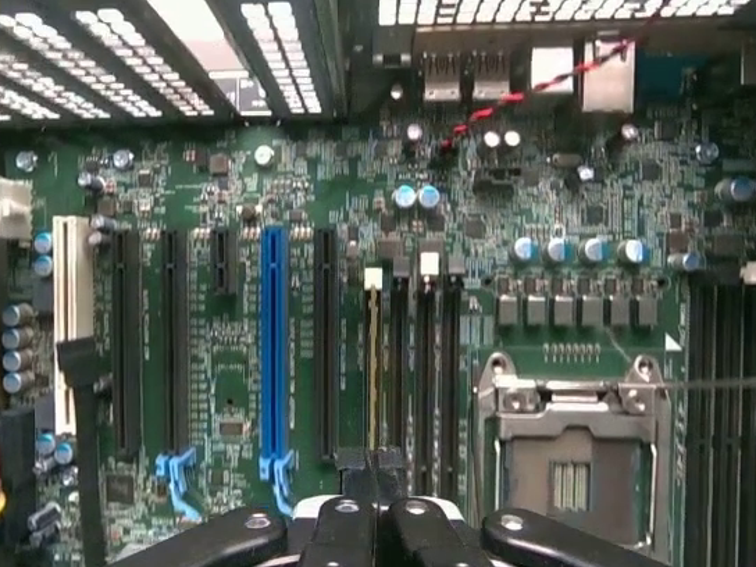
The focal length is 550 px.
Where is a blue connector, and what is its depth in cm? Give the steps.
Position in the image: (277, 460)
Opposite edges: (275, 227), (275, 499)
Size in pixels = 499 − 227 = 272 px
Actual size ≈ 10.5 cm
Distance from the camera = focal length × actual size ÷ size in pixels = 550 × 10.5 ÷ 272 = 21.2 cm
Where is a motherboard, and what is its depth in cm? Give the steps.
Position in the image: (305, 298)
Opposite edges: (6, 347), (687, 328)
Size in pixels = √((687 − 6)² + (347 − 328)²) = 681 px
Actual size ≈ 27.3 cm
Distance from the camera = focal length × actual size ÷ size in pixels = 550 × 27.3 ÷ 681 = 22.0 cm
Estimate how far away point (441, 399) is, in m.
0.22
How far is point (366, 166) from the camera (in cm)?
21.9
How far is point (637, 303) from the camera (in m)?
0.21
